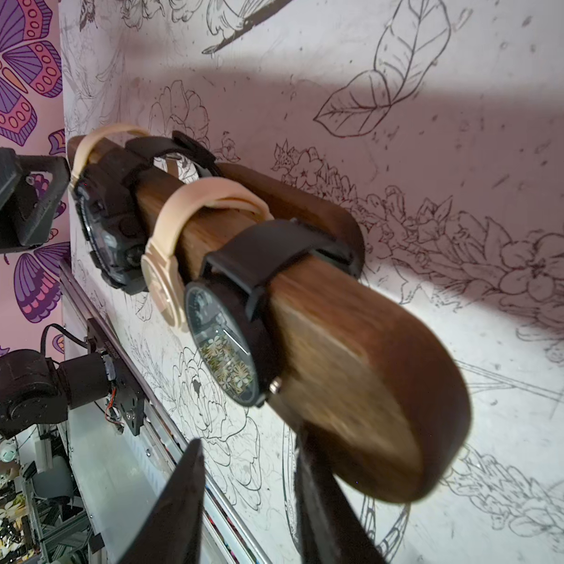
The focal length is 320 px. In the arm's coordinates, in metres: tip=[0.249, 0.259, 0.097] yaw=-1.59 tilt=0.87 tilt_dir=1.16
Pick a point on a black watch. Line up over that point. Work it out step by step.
Black watch: pixel (114, 230)
Going straight down, the gripper lands at: (390, 366)
Offset right in the picture: about -0.076 m
Offset up in the picture: about 0.062 m
Picture right, in the arm's axes = (cos(yaw), sin(yaw)) = (cos(-1.59), sin(-1.59)) = (-0.019, -1.000)
Picture up, in the arm's axes = (-sin(yaw), cos(yaw)) = (1.000, -0.019)
Move = offset right * picture right + offset up * picture up = -0.076 * (-0.019, -1.000) + 0.062 * (1.000, -0.019) = (0.063, 0.075) m
New position = tip + move = (0.249, 0.259) + (0.063, 0.075) = (0.312, 0.334) m
Length of the move = sqrt(0.063^2 + 0.075^2) = 0.098 m
Lined up before the move (within 0.02 m)? 0.098 >= 0.02, so no
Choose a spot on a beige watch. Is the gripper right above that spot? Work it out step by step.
Beige watch: pixel (208, 192)
Going straight down, the gripper lands at: (390, 366)
Offset right in the picture: about -0.035 m
Offset up in the picture: about 0.075 m
Picture right, in the arm's axes = (cos(yaw), sin(yaw)) = (cos(-1.59), sin(-1.59)) = (-0.019, -1.000)
Picture up, in the arm's axes = (-sin(yaw), cos(yaw)) = (1.000, -0.019)
Move = offset right * picture right + offset up * picture up = -0.035 * (-0.019, -1.000) + 0.075 * (1.000, -0.019) = (0.076, 0.034) m
New position = tip + move = (0.249, 0.259) + (0.076, 0.034) = (0.325, 0.293) m
Length of the move = sqrt(0.076^2 + 0.034^2) = 0.083 m
Lined up (within 0.02 m)? 0.083 >= 0.02, so no
